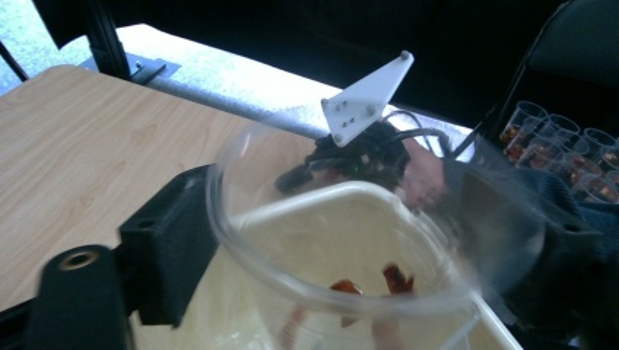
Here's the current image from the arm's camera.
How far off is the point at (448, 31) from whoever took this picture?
37.7 inches
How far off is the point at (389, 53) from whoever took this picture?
41.9 inches
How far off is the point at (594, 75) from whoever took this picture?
25.5 inches
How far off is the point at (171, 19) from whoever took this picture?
49.3 inches
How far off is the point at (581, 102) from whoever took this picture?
27.8 inches
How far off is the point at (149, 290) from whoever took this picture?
2.7 inches
